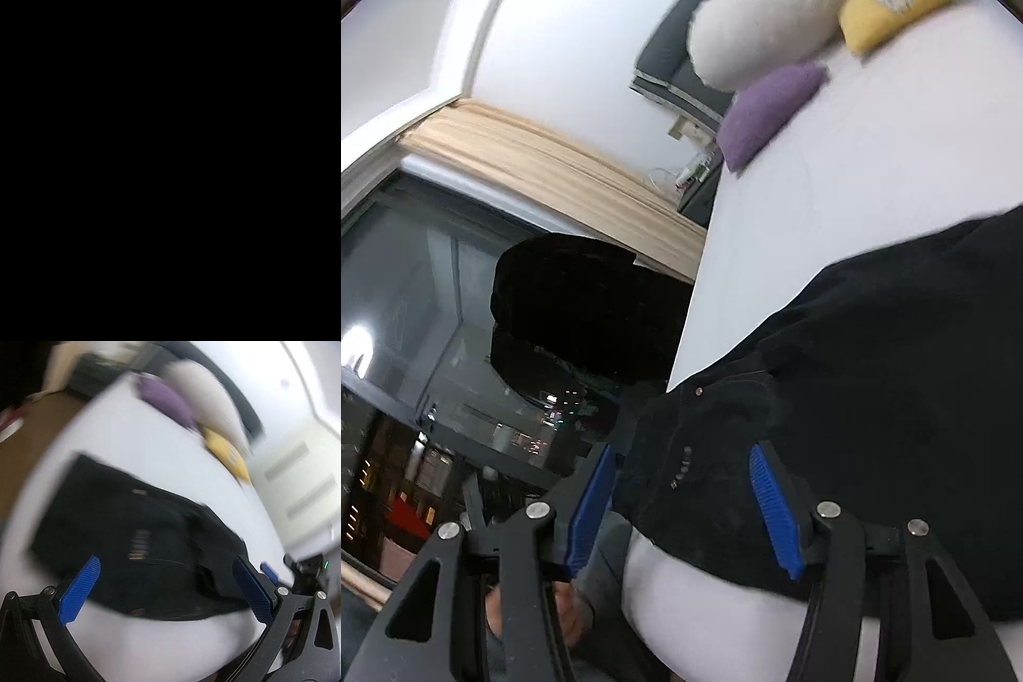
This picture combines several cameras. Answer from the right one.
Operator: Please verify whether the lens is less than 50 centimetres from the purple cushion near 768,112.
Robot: no
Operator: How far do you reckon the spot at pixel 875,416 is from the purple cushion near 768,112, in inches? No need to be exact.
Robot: Around 33 inches.
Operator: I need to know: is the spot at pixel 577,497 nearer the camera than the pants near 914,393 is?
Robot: yes
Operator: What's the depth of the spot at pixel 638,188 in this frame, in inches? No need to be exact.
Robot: 79 inches from the camera.
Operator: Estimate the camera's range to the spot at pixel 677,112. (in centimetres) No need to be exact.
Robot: Its depth is about 176 centimetres.
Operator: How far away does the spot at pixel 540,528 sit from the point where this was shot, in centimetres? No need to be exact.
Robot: Maybe 7 centimetres.
